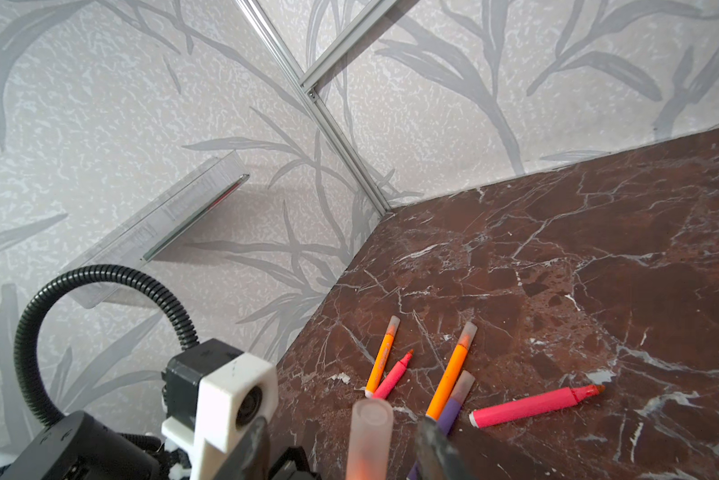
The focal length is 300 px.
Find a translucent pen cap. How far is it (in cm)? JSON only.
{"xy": [372, 410], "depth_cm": 11.0}
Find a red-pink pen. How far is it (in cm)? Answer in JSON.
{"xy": [564, 397], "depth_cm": 28.4}
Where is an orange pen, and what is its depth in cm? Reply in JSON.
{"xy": [456, 362], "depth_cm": 38.1}
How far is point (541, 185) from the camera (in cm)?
53.5
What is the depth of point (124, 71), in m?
0.595
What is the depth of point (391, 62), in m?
0.634
